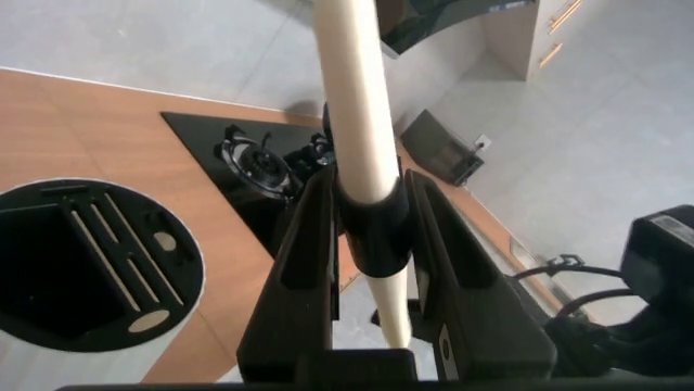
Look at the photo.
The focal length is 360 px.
Which is further off, the spot at pixel x=203, y=364 or the spot at pixel x=667, y=101?
spot at pixel x=667, y=101
distance camera the spot at pixel x=640, y=75
Use meters.
1.31
Need depth of the spot at pixel x=114, y=168 from the camera. Use meters.
0.55
Okay, the spot at pixel x=633, y=201 versus the spot at pixel x=159, y=112: which one's closer to the camera?
spot at pixel x=159, y=112
What depth does the camera see the spot at pixel x=652, y=77 at (meters)?
1.29
